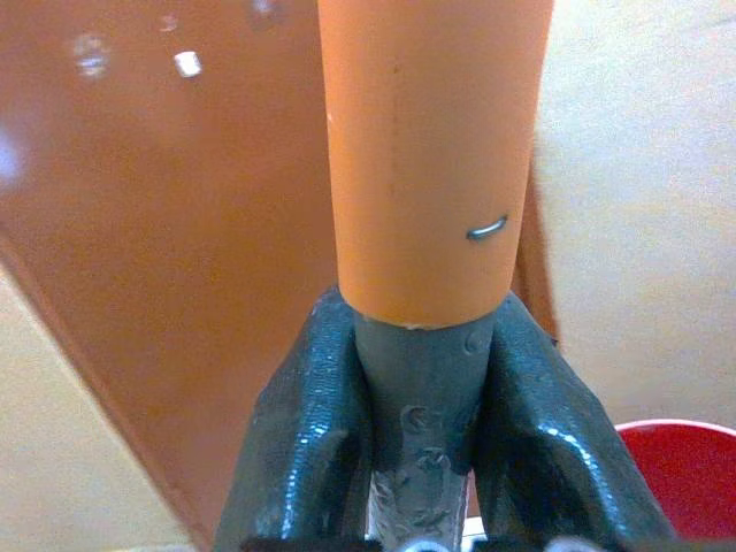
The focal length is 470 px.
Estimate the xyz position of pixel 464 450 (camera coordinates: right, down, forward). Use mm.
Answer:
(14, 27, 73)

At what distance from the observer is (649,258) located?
70.3 cm

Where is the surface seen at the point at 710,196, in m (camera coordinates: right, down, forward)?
(0.470, -0.111, 0.650)

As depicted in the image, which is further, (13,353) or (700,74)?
(13,353)

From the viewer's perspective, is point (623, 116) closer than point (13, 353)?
Yes

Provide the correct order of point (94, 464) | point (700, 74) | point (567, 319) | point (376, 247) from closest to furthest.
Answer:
point (376, 247)
point (700, 74)
point (567, 319)
point (94, 464)

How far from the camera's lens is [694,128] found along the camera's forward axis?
0.61m

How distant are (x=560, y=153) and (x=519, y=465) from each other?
0.65 metres

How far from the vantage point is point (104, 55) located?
0.63 meters

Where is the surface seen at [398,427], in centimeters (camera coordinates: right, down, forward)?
(0.4, 2.2, 6.9)

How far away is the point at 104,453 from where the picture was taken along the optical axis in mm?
965

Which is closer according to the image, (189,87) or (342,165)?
(342,165)

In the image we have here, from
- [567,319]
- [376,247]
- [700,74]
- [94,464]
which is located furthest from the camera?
[94,464]

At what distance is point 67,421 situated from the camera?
935 millimetres

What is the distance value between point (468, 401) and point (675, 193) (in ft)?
2.38

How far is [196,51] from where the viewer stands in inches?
24.15

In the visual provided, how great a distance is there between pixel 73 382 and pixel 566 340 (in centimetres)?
91.3

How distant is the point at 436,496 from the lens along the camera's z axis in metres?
0.08

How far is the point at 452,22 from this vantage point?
5.2 cm

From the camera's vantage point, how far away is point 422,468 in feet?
0.24

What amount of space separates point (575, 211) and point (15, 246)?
2.961ft

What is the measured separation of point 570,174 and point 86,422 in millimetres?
995

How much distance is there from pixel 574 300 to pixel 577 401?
0.75 meters
